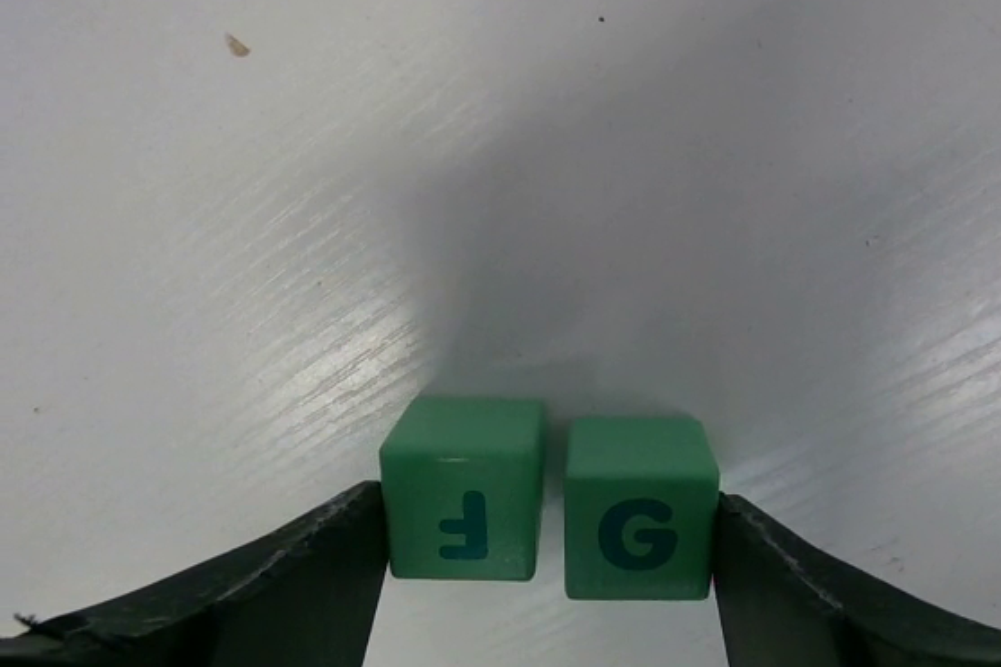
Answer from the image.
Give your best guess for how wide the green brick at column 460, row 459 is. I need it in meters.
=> Around 0.03 meters
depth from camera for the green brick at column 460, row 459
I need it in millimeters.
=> Around 130 millimeters
